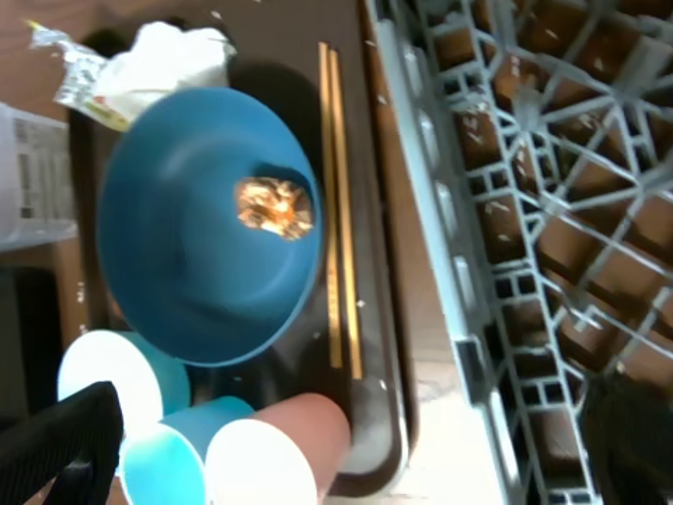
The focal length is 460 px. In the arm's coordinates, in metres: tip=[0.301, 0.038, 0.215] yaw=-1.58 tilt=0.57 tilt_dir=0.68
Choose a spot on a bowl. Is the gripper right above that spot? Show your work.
Bowl: pixel (209, 279)
Where the gripper would land: (455, 326)
Offset right in the picture ≈ -0.220 m
Offset up in the picture ≈ 0.010 m
Picture right, in the arm's axes = (cos(yaw), sin(yaw)) = (cos(-1.58), sin(-1.58)) = (-0.009, -1.000)
Picture up, in the arm's axes = (-sin(yaw), cos(yaw)) = (1.000, -0.009)
Move = offset right × picture right + offset up × picture up = -0.220 × (-0.009, -1.000) + 0.010 × (1.000, -0.009) = (0.012, 0.220) m
New position = tip + move = (0.301, 0.038) + (0.012, 0.220) = (0.313, 0.258) m
Distance to move = √(0.012² + 0.220²) = 0.220 m
Lined up (within 0.02 m)? 0.220 ≥ 0.02, so no
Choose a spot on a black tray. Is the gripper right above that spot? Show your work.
Black tray: pixel (275, 30)
Where the gripper would land: (455, 326)
Offset right in the picture ≈ -0.155 m
Offset up in the picture ≈ 0.208 m
Picture right, in the arm's axes = (cos(yaw), sin(yaw)) = (cos(-1.58), sin(-1.58)) = (-0.009, -1.000)
Picture up, in the arm's axes = (-sin(yaw), cos(yaw)) = (1.000, -0.009)
Move = offset right × picture right + offset up × picture up = -0.155 × (-0.009, -1.000) + 0.208 × (1.000, -0.009) = (0.209, 0.153) m
New position = tip + move = (0.301, 0.038) + (0.209, 0.153) = (0.510, 0.191) m
Distance to move = √(0.209² + 0.153²) = 0.259 m
Lined up (within 0.02 m)? 0.259 ≥ 0.02, so no
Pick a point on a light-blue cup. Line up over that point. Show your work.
Light-blue cup: pixel (166, 449)
Where the gripper would land: (455, 326)
Offset right in the picture ≈ -0.211 m
Offset up in the picture ≈ -0.108 m
Picture right, in the arm's axes = (cos(yaw), sin(yaw)) = (cos(-1.58), sin(-1.58)) = (-0.009, -1.000)
Picture up, in the arm's axes = (-sin(yaw), cos(yaw)) = (1.000, -0.009)
Move = offset right × picture right + offset up × picture up = -0.211 × (-0.009, -1.000) + (-0.108) × (1.000, -0.009) = (-0.106, 0.212) m
New position = tip + move = (0.301, 0.038) + (-0.106, 0.212) = (0.195, 0.250) m
Distance to move = √((-0.106)² + 0.212²) = 0.237 m
Lined up to begin with (within 0.02 m)? 0.237 ≥ 0.02, so no
